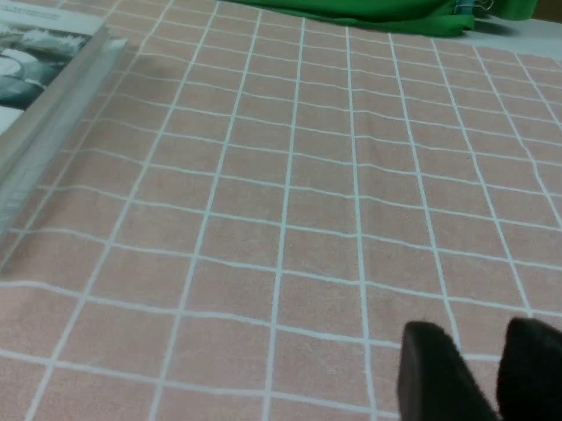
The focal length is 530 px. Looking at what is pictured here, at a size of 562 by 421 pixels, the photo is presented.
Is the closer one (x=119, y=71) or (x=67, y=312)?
(x=67, y=312)

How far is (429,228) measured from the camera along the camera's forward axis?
0.37 metres

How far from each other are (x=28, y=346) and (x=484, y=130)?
1.356 feet

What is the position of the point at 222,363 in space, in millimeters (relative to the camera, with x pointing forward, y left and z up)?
(262, 29, -76)

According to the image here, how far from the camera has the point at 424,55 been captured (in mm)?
615

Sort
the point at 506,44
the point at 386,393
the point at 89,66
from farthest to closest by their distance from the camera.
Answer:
the point at 506,44 → the point at 89,66 → the point at 386,393

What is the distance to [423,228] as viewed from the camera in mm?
371

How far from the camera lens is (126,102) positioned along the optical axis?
1.467 feet

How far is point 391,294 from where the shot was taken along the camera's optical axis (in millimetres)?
315

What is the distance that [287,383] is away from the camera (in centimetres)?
25.7

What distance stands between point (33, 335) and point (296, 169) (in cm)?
21.7

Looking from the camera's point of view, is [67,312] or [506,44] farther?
[506,44]

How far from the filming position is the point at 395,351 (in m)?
0.28

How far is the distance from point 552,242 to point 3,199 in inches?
14.30

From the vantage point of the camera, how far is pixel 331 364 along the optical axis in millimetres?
270

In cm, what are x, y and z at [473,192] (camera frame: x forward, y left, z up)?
(41.4, -15.0, 1.4)

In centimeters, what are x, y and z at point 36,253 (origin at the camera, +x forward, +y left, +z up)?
(30.3, 13.9, -2.5)

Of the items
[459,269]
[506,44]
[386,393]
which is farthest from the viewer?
[506,44]

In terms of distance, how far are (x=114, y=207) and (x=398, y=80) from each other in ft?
1.11

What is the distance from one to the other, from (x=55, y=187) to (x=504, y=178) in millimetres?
341

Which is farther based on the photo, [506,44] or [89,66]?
[506,44]

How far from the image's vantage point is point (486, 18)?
76.9cm

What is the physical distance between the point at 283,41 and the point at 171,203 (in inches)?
12.16
